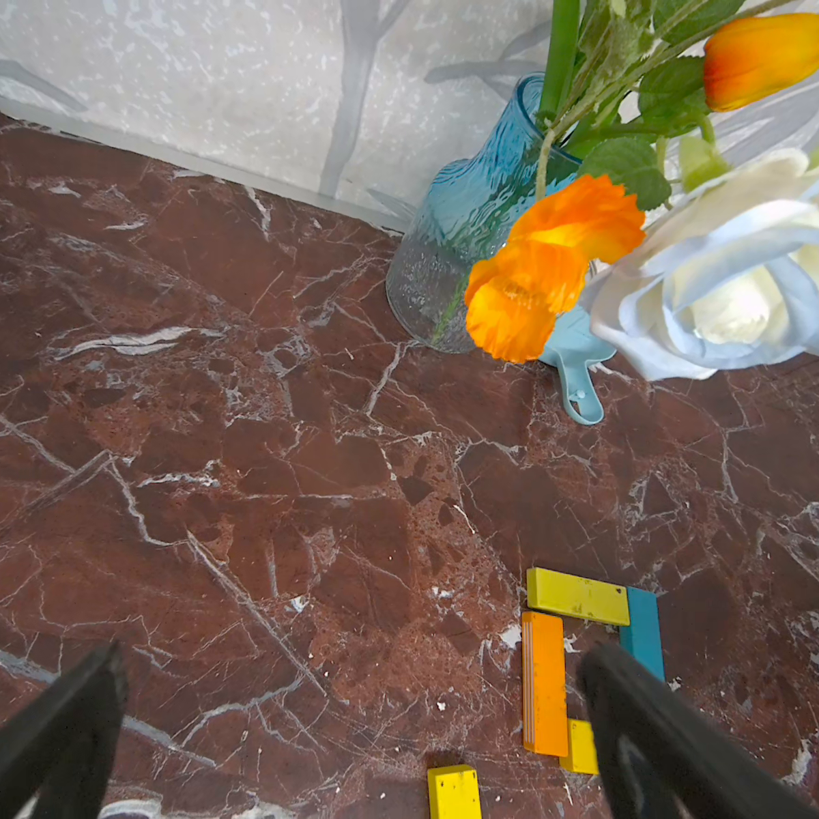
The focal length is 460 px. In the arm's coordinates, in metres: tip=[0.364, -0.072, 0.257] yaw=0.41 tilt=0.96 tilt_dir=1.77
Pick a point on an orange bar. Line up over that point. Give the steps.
Orange bar: pixel (541, 626)
Going straight down, the gripper lands at: (247, 657)
Gap right in the image ≈ 0.224 m
Gap up in the image ≈ 0.019 m
Image right, in the arm's axes = (cos(yaw), sin(yaw)) = (cos(0.41), sin(0.41)) = (0.917, 0.399)
Image up, in the arm's axes = (-sin(yaw), cos(yaw)) = (-0.399, 0.917)
Move = gap right × image right + gap up × image up = 0.224 × (0.917, 0.399) + 0.019 × (-0.399, 0.917) = (0.198, 0.107) m
Goal = tip + move = (0.364, -0.072) + (0.198, 0.107) = (0.562, 0.035) m
Distance to move = √(0.198² + 0.107²) = 0.225 m
Lined up already (within 0.02 m)? 0.225 ≥ 0.02, so no
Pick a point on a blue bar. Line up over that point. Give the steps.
Blue bar: pixel (641, 635)
Going straight down, the gripper lands at: (247, 657)
Gap right in the image ≈ 0.320 m
Gap up in the image ≈ 0.014 m
Image right, in the arm's axes = (cos(yaw), sin(yaw)) = (cos(0.41), sin(0.41)) = (0.917, 0.399)
Image up, in the arm's axes = (-sin(yaw), cos(yaw)) = (-0.399, 0.917)
Move = gap right × image right + gap up × image up = 0.320 × (0.917, 0.399) + 0.014 × (-0.399, 0.917) = (0.288, 0.141) m
Goal = tip + move = (0.364, -0.072) + (0.288, 0.141) = (0.652, 0.069) m
Distance to move = √(0.288² + 0.141²) = 0.321 m
Lined up already (within 0.02 m)? 0.321 ≥ 0.02, so no
